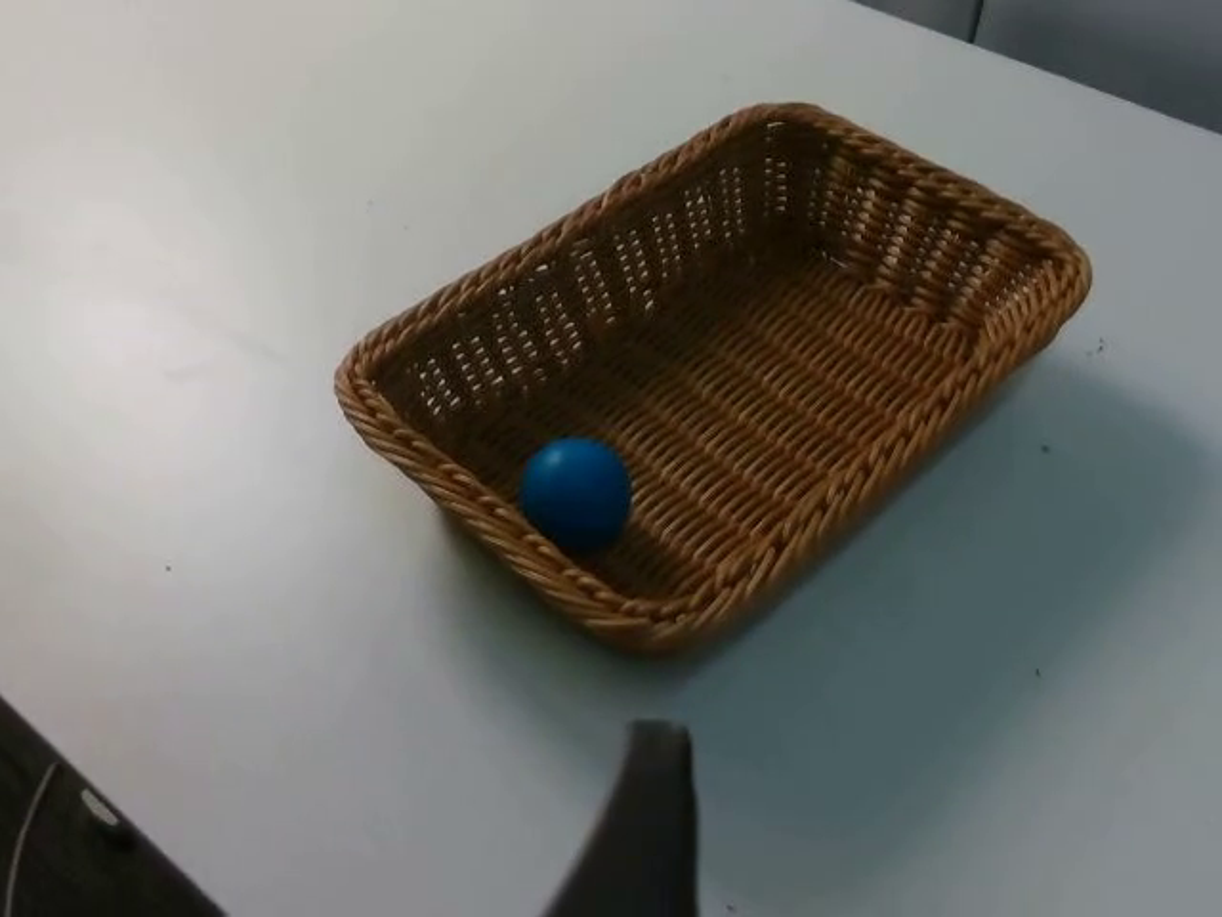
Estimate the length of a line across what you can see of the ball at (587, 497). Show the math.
Actual size ~ 4.5 cm
Edge pixels: (519, 480), (630, 508)
Size in the image = sqrt((630 - 519)**2 + (508 - 480)**2) = 114 px
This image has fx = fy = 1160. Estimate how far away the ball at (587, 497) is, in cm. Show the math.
Depth = focal length * actual size / size in the image = 1160 * 4.5 / 114 = 45.8 cm
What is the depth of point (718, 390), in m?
0.54
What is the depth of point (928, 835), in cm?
40.8
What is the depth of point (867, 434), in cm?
52.0
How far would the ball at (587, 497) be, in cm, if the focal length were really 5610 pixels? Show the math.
Depth = focal length * actual size / size in the image = 5610 * 4.5 / 114 = 221.4 cm
